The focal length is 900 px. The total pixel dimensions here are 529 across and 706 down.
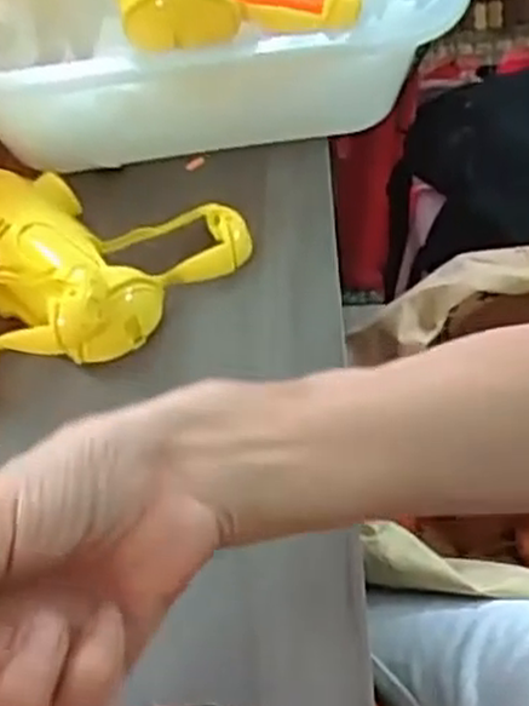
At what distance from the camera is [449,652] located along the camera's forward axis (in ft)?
1.762

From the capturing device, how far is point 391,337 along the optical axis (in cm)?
64.2

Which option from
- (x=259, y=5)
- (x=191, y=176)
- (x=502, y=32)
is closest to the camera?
(x=259, y=5)

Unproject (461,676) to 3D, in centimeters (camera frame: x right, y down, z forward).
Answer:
(11.8, 19.3, 51.9)

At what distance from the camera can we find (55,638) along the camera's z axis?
24.8cm

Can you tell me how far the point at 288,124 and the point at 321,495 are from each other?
11.01 inches

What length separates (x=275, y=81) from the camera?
47.6 centimetres

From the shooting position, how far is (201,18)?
1.499 ft

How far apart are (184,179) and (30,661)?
34.8 centimetres

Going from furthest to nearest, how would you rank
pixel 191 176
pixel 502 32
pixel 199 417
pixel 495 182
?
pixel 502 32 > pixel 495 182 > pixel 191 176 > pixel 199 417

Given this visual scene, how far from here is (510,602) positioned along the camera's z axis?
1.814 ft

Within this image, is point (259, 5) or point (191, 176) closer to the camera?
point (259, 5)

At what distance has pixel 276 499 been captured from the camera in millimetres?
295

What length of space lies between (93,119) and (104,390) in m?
0.146

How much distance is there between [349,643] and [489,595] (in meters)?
0.233

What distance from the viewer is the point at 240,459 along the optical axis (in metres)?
0.292

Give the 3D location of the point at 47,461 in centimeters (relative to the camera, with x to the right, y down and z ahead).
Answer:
(-6.2, 3.2, 26.5)

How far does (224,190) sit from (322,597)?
25.6cm

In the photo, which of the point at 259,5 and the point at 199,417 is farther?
the point at 259,5

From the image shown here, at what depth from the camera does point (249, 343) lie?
0.490 metres

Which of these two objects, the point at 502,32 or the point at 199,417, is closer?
the point at 199,417

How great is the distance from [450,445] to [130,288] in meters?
0.197

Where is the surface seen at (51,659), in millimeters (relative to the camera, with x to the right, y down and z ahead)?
(-57, 83, 245)
